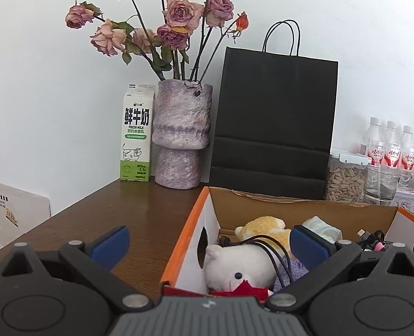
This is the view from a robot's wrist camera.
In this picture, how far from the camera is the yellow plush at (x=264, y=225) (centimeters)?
~29.3 cm
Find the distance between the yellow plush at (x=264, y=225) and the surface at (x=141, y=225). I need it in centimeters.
~19.4 cm
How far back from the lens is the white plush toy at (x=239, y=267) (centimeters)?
~22.3 cm
